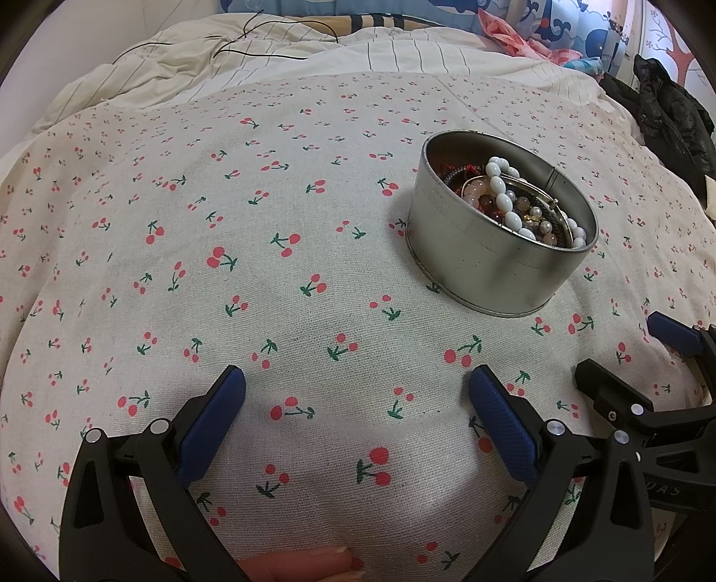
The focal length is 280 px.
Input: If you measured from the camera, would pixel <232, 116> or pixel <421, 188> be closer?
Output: pixel <421, 188>
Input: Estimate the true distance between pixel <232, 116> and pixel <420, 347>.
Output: 296 millimetres
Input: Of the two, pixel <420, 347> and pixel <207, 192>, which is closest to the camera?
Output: pixel <420, 347>
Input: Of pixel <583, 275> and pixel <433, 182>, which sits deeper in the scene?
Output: pixel <583, 275>
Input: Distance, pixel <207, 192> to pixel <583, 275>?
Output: 249 millimetres
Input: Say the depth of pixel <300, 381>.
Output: 101 millimetres
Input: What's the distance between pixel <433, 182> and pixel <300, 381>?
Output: 94 millimetres
